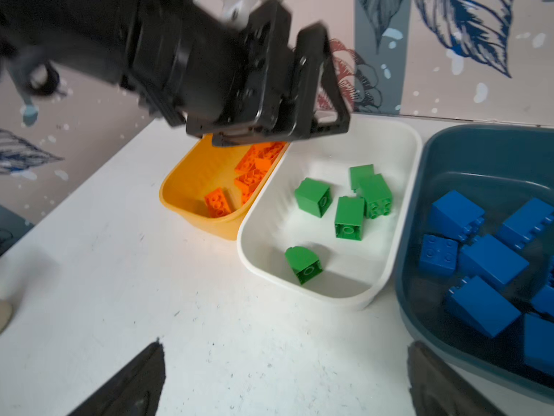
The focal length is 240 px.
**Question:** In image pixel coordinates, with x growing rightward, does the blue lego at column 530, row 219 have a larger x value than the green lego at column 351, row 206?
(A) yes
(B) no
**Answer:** (A)

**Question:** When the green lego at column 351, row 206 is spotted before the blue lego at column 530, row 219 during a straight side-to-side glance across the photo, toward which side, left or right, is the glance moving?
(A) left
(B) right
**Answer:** (B)

